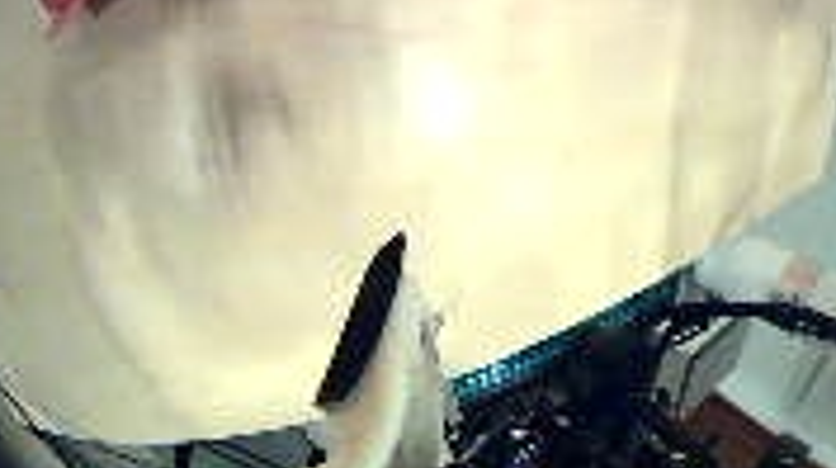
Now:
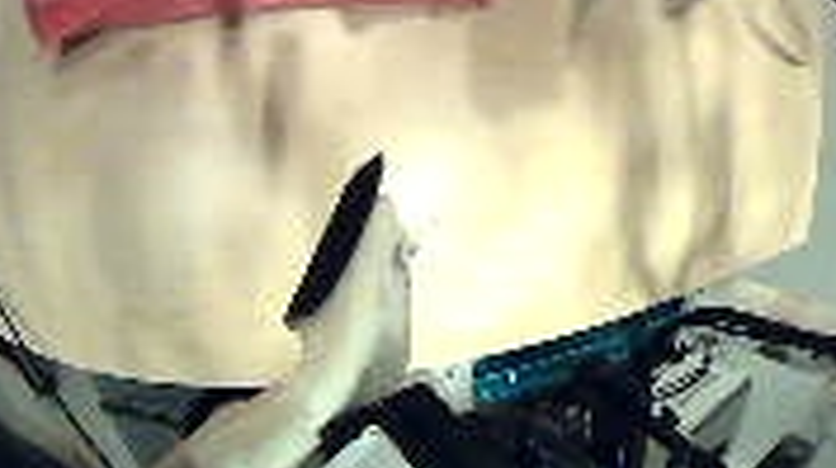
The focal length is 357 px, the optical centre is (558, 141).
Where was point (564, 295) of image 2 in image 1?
[543, 305]
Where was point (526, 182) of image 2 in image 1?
[476, 198]
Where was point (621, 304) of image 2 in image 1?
[613, 298]
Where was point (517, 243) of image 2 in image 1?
[475, 269]
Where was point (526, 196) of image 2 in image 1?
[479, 215]
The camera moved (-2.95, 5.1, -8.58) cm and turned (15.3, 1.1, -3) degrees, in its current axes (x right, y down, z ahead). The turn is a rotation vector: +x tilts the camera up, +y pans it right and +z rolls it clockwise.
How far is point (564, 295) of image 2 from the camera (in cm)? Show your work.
Match in image 1: (543, 305)
Lens distortion: too large to triangulate
Estimated depth ≈ 29.9 cm
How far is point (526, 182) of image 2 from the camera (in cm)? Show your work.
Match in image 1: (476, 198)
Lens distortion: small
With the camera's turn undone = (476, 198) rotated by (-15.3, -1.1, 3) degrees = (456, 298)
Shift in y = 298 − 182 = 116 px
Pixels from centre = 298 − 141 = 157 px
Depth = (focal length × move down − pixels from centre × move ahead) ÷ shift = (357 × 5.1 − 157 × (-8.58)) ÷ 116 = (1820.7 − (-1347.06)) ÷ 116 = 3167.76 ÷ 116 = 27.3 cm
